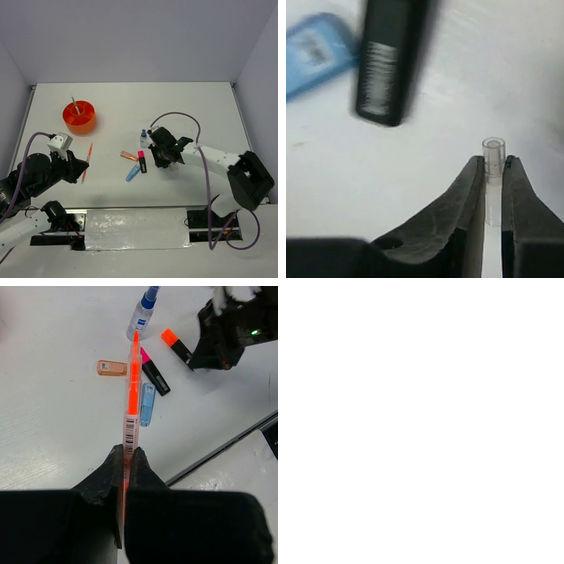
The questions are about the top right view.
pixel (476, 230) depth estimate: 9.4 centimeters
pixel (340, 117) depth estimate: 21.1 centimeters
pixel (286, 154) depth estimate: 23.0 centimeters
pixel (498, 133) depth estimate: 19.0 centimeters
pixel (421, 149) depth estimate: 20.5 centimeters
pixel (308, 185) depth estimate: 23.5 centimeters
